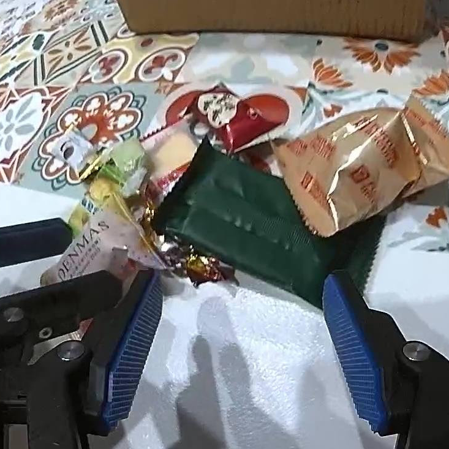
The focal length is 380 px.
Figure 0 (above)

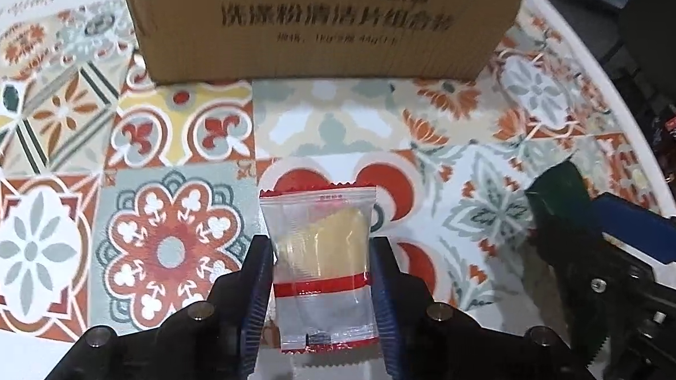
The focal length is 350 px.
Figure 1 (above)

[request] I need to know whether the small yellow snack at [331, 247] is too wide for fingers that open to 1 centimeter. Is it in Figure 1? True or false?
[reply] true
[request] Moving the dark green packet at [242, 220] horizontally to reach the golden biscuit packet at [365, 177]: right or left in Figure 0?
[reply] right
